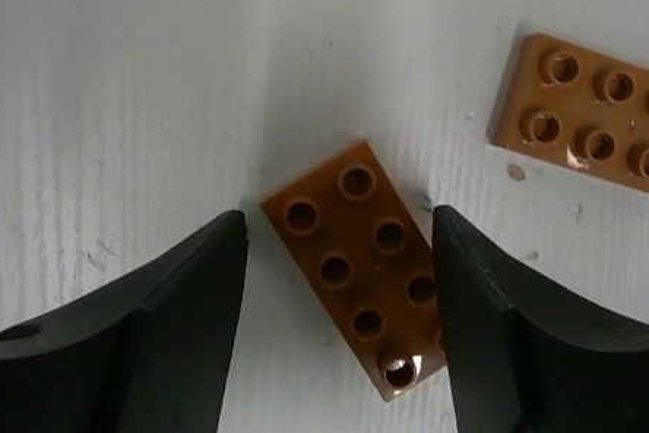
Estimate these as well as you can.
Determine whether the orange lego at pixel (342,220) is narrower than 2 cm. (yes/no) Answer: No
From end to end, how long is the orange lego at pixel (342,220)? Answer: Approx. 6.2 cm
